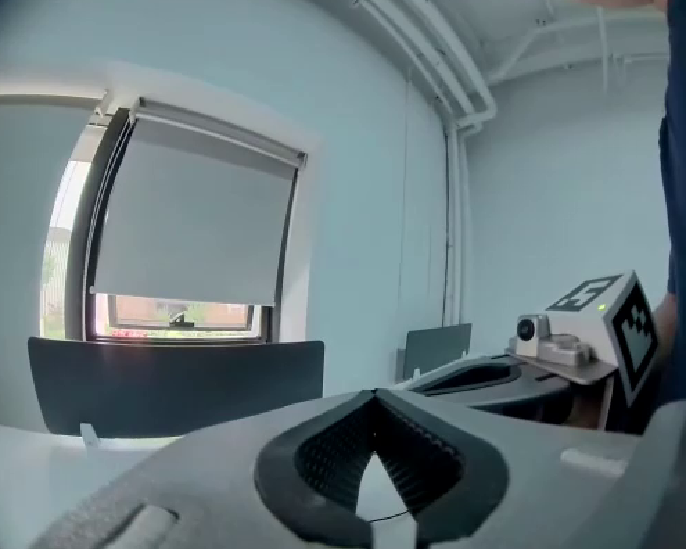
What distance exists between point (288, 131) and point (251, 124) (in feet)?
0.497

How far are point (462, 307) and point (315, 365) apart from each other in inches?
48.24

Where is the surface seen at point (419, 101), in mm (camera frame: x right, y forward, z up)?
(536, 1315, 1368)

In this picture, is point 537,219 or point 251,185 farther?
point 537,219

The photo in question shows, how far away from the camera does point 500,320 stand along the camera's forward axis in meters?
1.247

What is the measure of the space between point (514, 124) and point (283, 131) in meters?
1.931

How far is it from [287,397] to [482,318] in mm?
1465

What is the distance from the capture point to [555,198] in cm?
102.1

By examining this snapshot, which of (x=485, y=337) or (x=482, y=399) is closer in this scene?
(x=482, y=399)

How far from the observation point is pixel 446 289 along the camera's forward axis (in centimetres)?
138.0

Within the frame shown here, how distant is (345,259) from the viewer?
0.852 metres

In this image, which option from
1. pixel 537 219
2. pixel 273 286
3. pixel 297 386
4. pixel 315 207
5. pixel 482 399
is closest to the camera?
pixel 482 399

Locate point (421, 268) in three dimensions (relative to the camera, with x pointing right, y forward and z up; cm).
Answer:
(47.6, 120.5, 4.2)

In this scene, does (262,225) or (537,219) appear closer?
(262,225)

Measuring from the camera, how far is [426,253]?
4.074 feet

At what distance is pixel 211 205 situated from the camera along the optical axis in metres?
0.738

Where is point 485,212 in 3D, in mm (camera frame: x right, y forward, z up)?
(1141, 1431, 528)

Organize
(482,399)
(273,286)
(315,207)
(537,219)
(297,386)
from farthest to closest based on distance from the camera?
(537,219)
(273,286)
(315,207)
(297,386)
(482,399)

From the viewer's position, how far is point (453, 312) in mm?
1321

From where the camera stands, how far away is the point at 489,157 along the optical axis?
1.429m

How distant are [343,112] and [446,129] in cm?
125.2

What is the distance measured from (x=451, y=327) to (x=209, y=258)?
1275 mm

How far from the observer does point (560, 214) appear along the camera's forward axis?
0.990 metres
